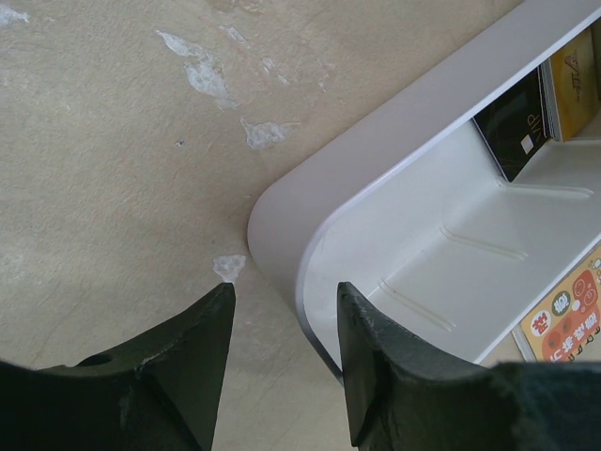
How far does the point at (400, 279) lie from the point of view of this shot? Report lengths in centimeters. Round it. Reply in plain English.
The point at (400, 279) has a depth from the camera of 22 centimeters.

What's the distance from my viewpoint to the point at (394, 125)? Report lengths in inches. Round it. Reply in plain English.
The point at (394, 125) lies at roughly 6 inches from the camera.

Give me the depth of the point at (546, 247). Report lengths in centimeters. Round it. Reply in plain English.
Looking through the camera, the point at (546, 247) is about 18 centimeters away.

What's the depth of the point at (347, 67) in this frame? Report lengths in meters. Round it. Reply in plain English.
The depth of the point at (347, 67) is 0.19 meters.

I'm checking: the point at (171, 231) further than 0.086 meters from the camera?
yep

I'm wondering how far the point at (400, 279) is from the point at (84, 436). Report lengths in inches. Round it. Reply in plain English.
The point at (84, 436) and the point at (400, 279) are 8 inches apart.

